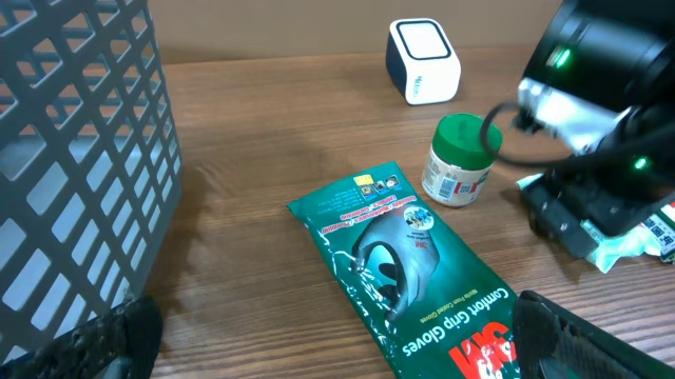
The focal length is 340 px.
Input: In order to align with the grey basket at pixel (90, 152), should the arm translate left or right?
Output: left
Input: How far does the hand need to go straight ahead to be even with the grey basket in centimetres? Leave out the unit.
Output: 11.2
